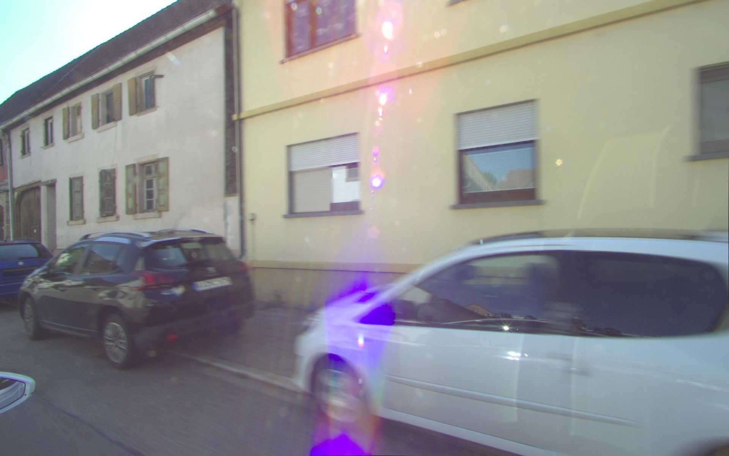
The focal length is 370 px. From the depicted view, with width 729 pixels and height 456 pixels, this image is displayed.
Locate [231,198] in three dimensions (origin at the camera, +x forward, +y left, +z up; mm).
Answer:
(8639, 3091, 823)

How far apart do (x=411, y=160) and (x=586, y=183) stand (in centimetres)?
254

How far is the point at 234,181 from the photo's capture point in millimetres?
8984

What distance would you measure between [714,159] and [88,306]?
24.4 feet

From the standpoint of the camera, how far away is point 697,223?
4.31 metres

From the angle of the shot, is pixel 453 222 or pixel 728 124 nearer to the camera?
pixel 728 124

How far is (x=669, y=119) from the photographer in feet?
14.5

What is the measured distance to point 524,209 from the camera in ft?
17.3

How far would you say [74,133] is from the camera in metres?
13.0

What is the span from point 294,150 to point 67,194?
10.9 m

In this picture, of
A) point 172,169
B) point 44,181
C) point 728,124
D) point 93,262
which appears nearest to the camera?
point 728,124

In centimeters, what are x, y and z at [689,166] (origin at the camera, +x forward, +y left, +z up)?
(435, -378, 77)

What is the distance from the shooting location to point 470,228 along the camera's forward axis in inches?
224

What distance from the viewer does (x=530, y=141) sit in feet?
17.6

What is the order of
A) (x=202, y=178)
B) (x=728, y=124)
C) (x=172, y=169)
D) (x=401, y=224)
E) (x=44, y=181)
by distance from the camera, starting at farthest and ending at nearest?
(x=44, y=181) → (x=172, y=169) → (x=202, y=178) → (x=401, y=224) → (x=728, y=124)

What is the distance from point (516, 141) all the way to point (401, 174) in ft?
6.00

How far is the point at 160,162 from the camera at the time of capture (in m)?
10.1

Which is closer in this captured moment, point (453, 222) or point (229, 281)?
point (229, 281)

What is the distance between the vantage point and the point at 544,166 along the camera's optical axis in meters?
5.13

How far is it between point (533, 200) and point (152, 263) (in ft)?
16.4

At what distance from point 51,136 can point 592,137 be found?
57.7 feet

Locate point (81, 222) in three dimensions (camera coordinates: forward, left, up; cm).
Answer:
(1261, 959, 42)

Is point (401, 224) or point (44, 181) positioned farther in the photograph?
point (44, 181)
